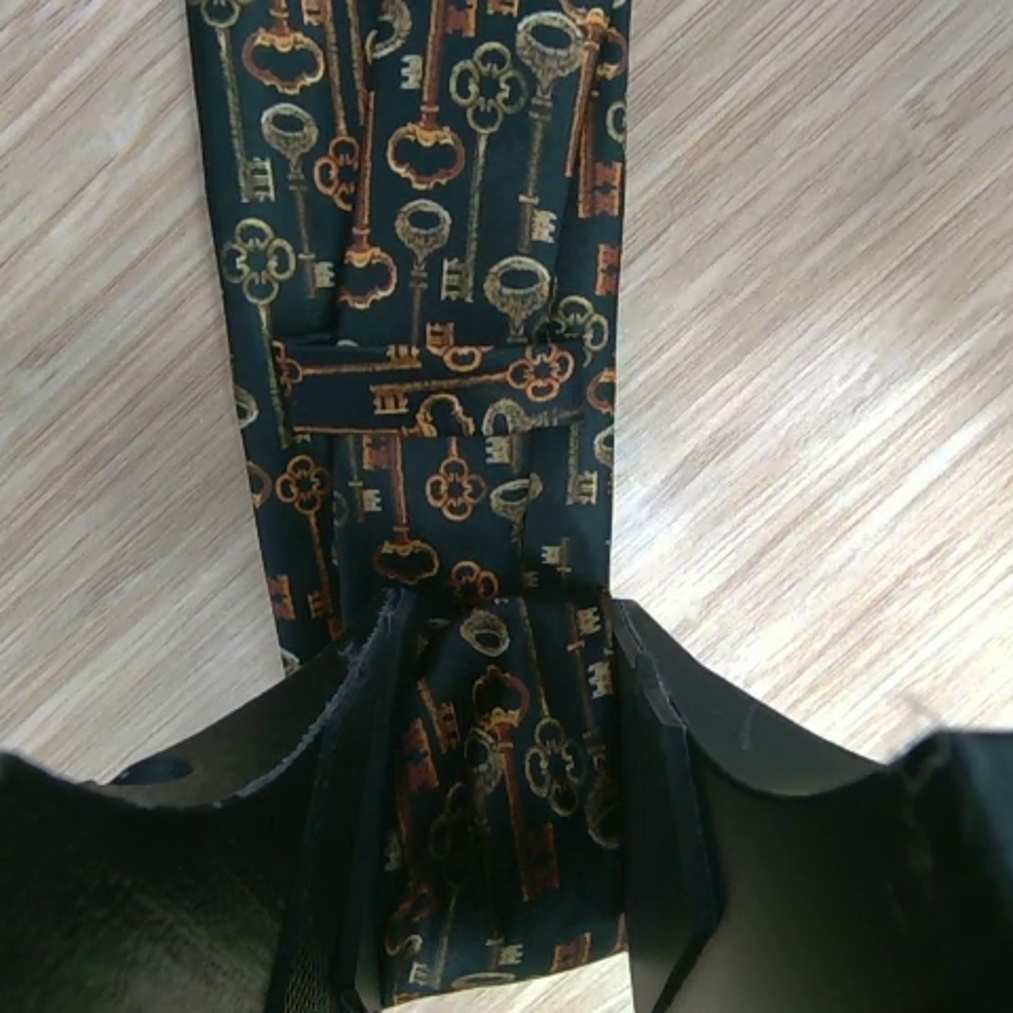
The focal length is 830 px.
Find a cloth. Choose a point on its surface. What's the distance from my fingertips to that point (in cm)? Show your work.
Where the fingertips would meet: pixel (506, 613), depth: about 14.9 cm
Cloth: pixel (418, 174), depth: about 12.4 cm
Ahead = object depth - fingertip depth = 12.4 - 14.9 = -2.5 cm
Right of the fingertips: about -1.3 cm
Down from the fingertips: about -6.9 cm
Total distance = sqrt(ahead^2 + right^2 + down^2) = sqrt((-2.5)^2 + (-1.3)^2 + (-6.9)^2) = 7.5 cm
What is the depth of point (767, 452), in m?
0.158
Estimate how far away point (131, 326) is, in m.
0.134
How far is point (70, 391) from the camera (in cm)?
13.5
